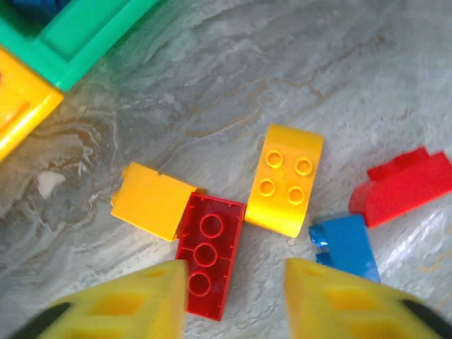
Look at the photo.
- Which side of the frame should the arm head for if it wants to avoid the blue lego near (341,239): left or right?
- Left.
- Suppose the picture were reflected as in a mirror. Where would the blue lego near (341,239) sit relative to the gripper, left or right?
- Left.
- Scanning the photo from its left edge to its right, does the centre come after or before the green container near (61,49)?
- After.
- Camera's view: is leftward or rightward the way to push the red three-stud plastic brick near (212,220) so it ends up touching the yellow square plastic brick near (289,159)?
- Rightward.
